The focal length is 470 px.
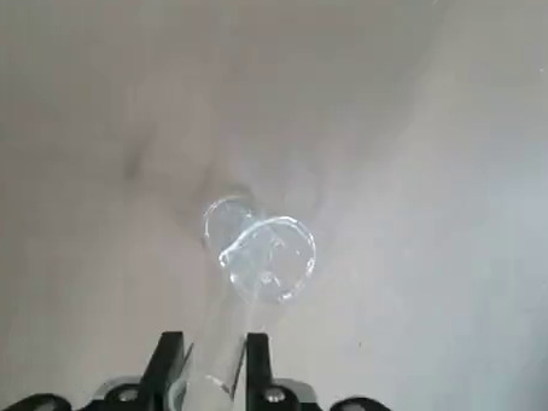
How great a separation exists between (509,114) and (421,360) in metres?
0.208

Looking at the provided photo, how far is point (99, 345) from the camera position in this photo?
0.901ft

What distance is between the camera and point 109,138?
9.59 inches

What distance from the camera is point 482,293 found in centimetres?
40.5

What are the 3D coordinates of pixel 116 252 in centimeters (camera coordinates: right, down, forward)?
(-9.0, 2.7, 26.3)

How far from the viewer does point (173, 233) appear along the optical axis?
0.274 m

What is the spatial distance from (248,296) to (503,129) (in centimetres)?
22.8

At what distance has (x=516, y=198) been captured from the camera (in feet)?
1.276

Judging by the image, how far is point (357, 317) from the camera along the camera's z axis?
0.355 meters

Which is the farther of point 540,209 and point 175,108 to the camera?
point 540,209

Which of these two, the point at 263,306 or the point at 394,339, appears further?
the point at 394,339

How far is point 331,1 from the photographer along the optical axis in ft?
0.900

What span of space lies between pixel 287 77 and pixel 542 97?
21.5 cm

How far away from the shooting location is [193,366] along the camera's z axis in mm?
311

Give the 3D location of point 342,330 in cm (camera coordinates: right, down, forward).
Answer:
(5.0, 9.3, 35.3)

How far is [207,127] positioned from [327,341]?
0.607ft

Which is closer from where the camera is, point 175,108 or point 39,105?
point 39,105
